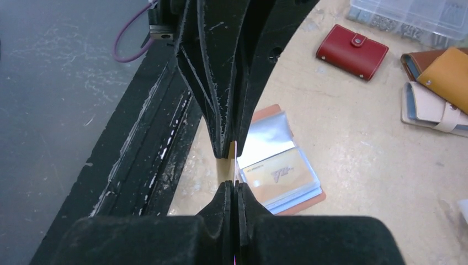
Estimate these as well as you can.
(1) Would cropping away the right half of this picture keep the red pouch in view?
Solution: no
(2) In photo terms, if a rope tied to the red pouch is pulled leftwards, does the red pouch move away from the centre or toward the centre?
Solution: toward the centre
